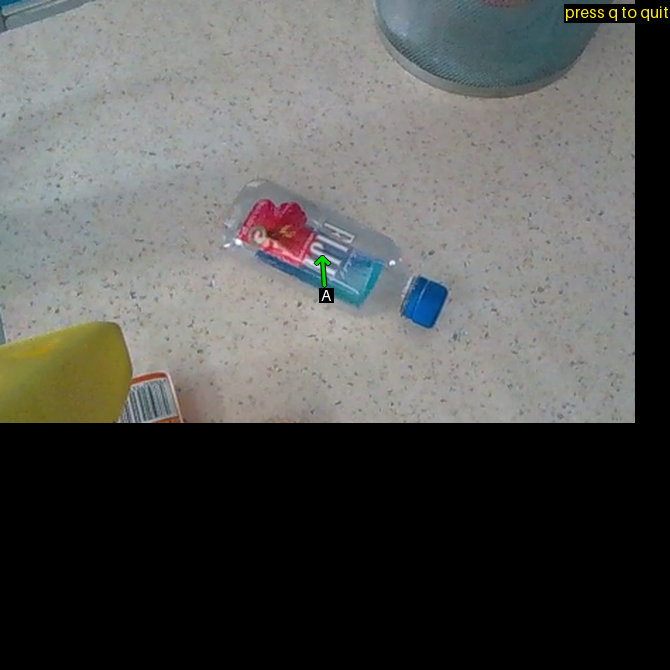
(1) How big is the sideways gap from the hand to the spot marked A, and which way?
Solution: left: 4.8 cm
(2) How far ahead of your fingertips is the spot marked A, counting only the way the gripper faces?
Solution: 22.5 cm
